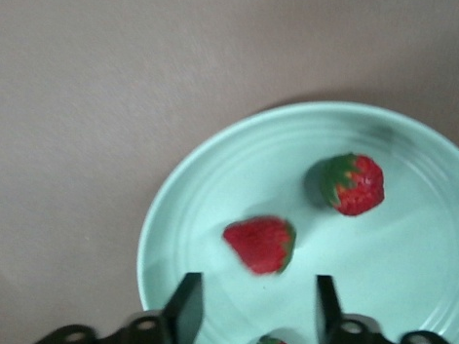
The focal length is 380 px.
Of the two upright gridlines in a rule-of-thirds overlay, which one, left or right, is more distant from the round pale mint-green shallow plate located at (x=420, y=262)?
left

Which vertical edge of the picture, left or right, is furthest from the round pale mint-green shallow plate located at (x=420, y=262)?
left

